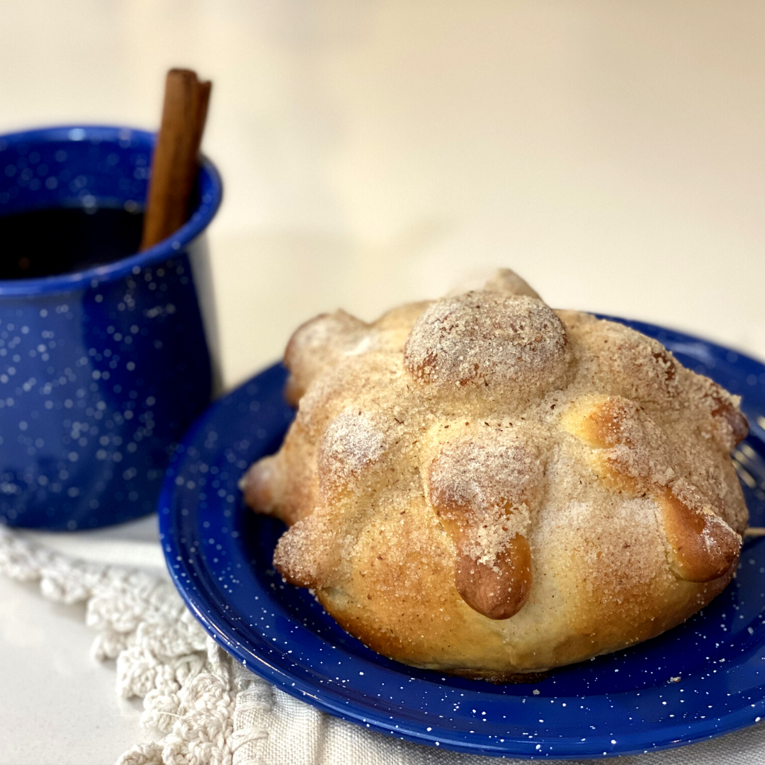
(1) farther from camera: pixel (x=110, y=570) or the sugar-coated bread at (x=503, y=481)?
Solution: Pixel (x=110, y=570)
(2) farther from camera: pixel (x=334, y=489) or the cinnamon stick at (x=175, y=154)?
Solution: The cinnamon stick at (x=175, y=154)
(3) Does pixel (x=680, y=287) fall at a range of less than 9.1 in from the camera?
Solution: Nope
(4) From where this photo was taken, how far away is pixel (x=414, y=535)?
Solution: 34.2 cm
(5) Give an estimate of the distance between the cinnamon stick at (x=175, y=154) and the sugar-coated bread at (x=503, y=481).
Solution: 15.7 cm
